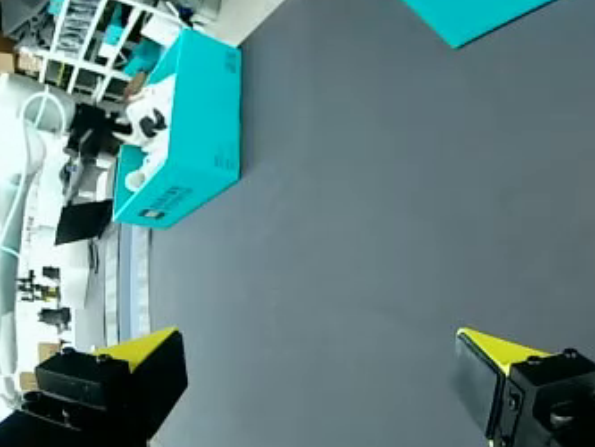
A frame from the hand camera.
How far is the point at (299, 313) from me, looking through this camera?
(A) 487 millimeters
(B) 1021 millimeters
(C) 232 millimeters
A

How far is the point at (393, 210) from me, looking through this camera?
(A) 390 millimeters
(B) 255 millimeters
A

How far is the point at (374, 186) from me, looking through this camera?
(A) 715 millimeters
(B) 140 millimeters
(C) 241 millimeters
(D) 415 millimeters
D

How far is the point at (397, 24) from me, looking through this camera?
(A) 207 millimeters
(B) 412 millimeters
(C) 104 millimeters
B

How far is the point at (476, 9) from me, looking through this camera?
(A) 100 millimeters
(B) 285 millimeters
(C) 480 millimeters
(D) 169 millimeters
B

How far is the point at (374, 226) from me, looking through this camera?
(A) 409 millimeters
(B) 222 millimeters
A

